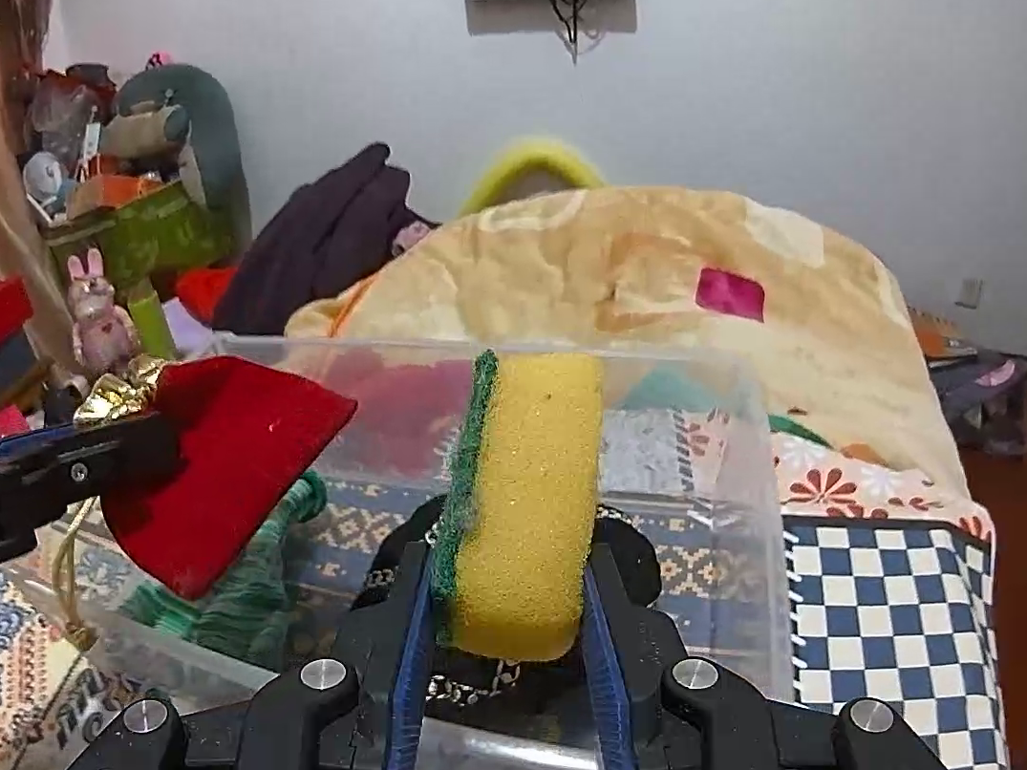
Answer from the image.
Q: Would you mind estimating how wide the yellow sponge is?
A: around 24 millimetres
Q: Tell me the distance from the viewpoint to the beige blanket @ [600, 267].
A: around 705 millimetres
